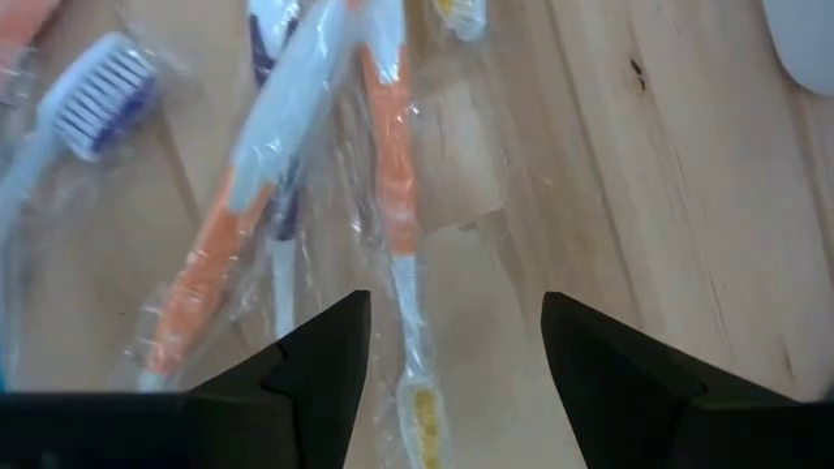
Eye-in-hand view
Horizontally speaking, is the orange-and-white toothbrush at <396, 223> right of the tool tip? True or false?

False

